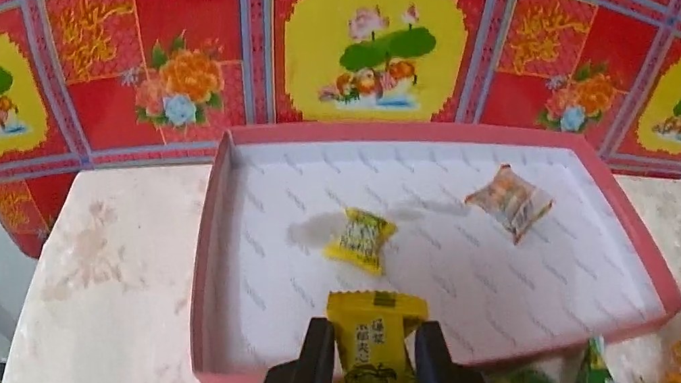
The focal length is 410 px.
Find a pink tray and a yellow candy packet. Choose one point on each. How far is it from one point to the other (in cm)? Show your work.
Pink tray: at (588, 271), depth ≈ 25.3 cm
Yellow candy packet: at (359, 243), depth ≈ 22.7 cm
Offset across the image ≈ 15.7 cm
Depth offset = 25.3 − 22.7 = 2.6 cm
Total distance = √(offset across the image² + depth offset²) = √(15.7² + 2.6²) = 15.9 cm
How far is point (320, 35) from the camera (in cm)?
23.0
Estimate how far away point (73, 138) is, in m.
0.25
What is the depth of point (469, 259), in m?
0.25
